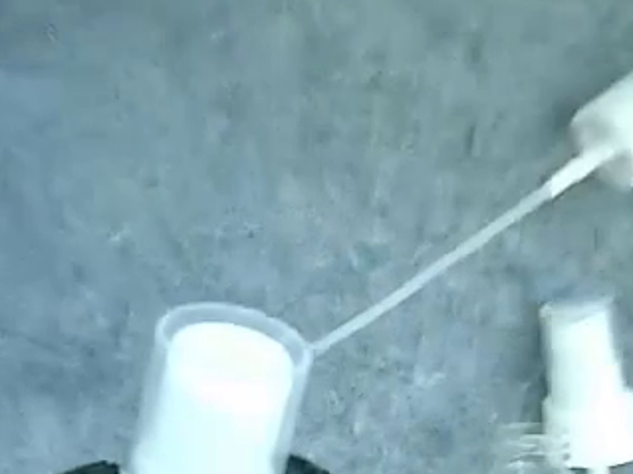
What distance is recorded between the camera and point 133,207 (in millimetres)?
233

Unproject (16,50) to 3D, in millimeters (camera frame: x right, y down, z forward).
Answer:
(-77, -48, 229)

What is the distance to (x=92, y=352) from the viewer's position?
0.234 metres

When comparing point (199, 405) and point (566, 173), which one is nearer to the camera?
point (199, 405)

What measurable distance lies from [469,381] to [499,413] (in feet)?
0.038

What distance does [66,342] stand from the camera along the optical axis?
233mm

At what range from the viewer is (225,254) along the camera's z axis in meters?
0.234

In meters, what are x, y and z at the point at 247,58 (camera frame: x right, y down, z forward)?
(-0.018, -0.045, 0.232)

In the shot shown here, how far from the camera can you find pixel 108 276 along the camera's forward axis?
0.765 feet

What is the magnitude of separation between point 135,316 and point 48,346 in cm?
2.5

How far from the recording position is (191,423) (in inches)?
4.22

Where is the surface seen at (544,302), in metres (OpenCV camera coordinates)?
(0.059, 0.017, 0.239)

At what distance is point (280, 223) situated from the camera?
9.24 inches

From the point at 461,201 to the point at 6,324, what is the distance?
0.407 ft

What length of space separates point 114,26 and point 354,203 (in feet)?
0.250

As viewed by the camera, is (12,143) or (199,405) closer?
(199,405)

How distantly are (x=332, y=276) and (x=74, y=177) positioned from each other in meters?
0.073

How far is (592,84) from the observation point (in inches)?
9.33

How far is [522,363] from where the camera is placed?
0.239m

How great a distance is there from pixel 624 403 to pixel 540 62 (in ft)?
0.285
